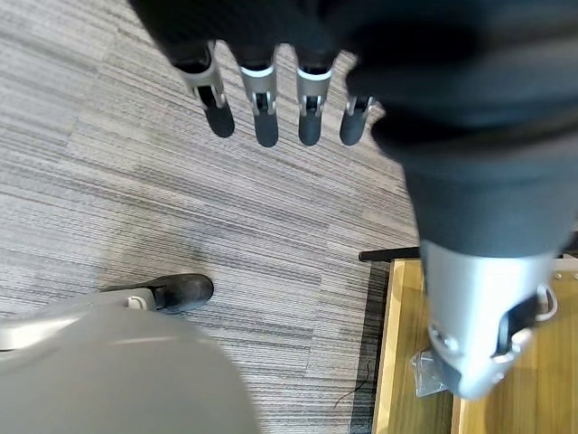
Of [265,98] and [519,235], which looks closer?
[519,235]

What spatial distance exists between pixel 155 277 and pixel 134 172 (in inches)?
8.63

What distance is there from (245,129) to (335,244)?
0.367 m

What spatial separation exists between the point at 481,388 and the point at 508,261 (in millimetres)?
82

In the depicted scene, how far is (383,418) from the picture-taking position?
611mm

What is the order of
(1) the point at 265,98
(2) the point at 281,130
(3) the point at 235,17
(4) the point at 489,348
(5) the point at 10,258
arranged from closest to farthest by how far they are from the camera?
(3) the point at 235,17 < (4) the point at 489,348 < (1) the point at 265,98 < (5) the point at 10,258 < (2) the point at 281,130

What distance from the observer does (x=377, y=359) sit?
2.423 feet

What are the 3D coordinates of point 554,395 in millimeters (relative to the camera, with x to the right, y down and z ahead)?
(495, 313, 532)

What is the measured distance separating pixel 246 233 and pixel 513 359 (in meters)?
0.585

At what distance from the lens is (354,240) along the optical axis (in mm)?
767

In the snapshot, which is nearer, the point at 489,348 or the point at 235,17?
the point at 235,17

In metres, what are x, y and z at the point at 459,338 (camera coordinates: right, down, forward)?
(0.058, 0.038, 0.100)

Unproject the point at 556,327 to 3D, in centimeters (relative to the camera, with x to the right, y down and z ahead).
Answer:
(51.3, 18.8, 55.1)

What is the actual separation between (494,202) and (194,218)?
610 mm

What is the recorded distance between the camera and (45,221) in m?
0.514

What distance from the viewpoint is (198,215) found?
619mm

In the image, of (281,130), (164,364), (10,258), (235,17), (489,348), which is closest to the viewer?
(235,17)

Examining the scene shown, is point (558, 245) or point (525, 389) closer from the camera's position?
point (558, 245)

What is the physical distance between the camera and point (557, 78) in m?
0.049

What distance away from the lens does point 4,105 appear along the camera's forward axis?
1.662ft

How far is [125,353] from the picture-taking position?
0.666 feet

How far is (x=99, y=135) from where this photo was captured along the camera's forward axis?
0.565 m

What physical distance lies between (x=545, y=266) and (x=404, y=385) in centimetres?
66.5
